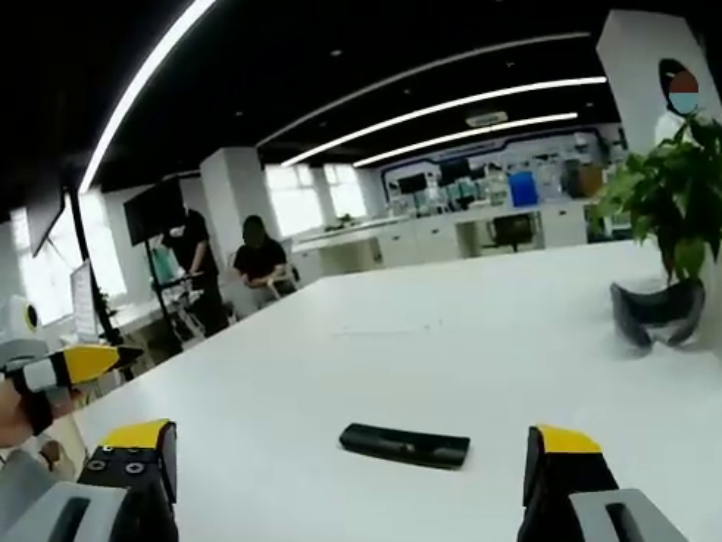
The z-distance from the camera to the spot at pixel (309, 259) is 315 centimetres.
The spot at pixel (433, 315) sits 67 centimetres from the camera.
Between the spot at pixel (418, 511) and the spot at pixel (213, 346), the object deeper in the scene is the spot at pixel (213, 346).
The spot at pixel (131, 276) sits 314 centimetres from the camera.
In the depth comparison of the spot at pixel (193, 199) and the spot at pixel (443, 246), the closer one is the spot at pixel (443, 246).
